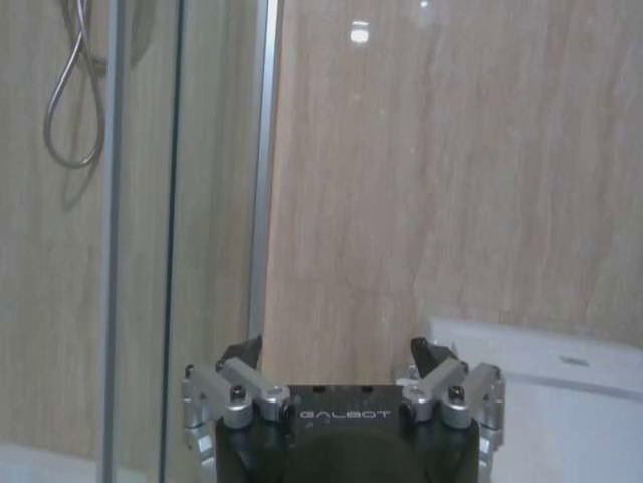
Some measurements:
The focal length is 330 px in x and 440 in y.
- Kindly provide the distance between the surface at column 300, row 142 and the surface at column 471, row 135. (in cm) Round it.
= 40
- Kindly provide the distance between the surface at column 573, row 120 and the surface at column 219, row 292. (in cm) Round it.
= 83
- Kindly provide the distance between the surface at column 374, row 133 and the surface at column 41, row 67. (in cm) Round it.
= 84
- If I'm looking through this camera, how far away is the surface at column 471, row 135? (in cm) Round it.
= 75
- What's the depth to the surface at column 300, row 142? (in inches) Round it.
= 31
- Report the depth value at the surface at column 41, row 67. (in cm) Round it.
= 81
